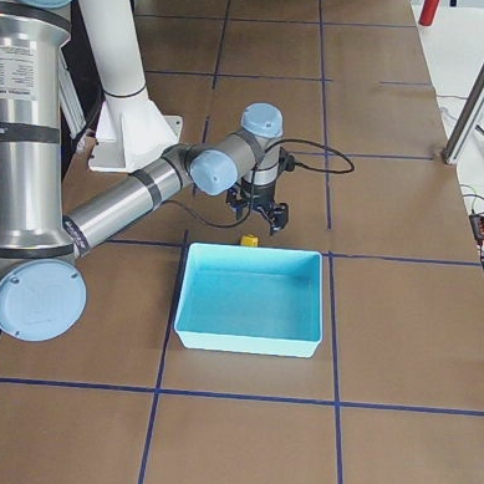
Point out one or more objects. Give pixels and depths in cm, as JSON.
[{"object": "turquoise plastic bin", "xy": [256, 300], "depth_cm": 115.3}]
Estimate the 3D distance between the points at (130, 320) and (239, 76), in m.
1.048
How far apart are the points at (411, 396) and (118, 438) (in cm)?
63.9
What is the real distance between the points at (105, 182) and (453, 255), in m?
1.020
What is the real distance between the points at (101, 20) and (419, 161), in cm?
99.6
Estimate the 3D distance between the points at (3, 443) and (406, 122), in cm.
148.2
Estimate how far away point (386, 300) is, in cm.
115.8
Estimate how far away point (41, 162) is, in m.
0.596
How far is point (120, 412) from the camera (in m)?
0.998
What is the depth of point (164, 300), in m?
1.156
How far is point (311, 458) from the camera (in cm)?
94.2
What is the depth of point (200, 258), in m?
1.174
